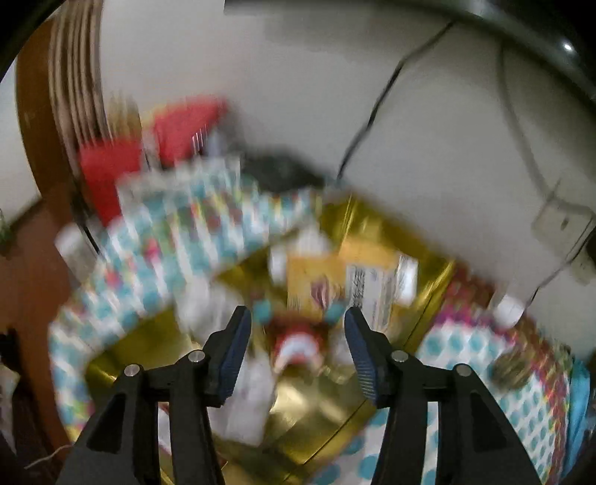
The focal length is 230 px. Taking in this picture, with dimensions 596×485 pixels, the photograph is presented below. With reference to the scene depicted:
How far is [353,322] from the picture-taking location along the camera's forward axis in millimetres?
101

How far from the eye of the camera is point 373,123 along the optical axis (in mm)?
283

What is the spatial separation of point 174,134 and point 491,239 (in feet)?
1.952

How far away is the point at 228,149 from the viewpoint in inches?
15.16

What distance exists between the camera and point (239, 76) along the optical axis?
1.183 ft

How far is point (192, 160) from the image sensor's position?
0.408 m

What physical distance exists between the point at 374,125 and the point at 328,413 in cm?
35.2

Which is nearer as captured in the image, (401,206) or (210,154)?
(401,206)

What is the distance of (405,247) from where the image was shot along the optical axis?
0.830 feet

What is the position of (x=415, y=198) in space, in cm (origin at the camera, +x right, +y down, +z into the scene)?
(17.8, -8.2, 30.6)

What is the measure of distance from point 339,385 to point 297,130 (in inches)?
15.32

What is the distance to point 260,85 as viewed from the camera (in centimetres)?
35.0

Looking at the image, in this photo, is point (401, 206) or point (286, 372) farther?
point (401, 206)

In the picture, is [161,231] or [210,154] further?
[210,154]

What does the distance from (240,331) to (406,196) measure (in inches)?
12.59

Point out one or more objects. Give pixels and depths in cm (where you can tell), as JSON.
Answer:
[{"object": "white power strip", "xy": [559, 220]}, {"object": "tin", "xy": [428, 269], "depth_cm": 24.0}]

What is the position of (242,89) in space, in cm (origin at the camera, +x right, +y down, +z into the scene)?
(-11.3, -34.0, 37.8)

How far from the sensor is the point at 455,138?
8.57 inches
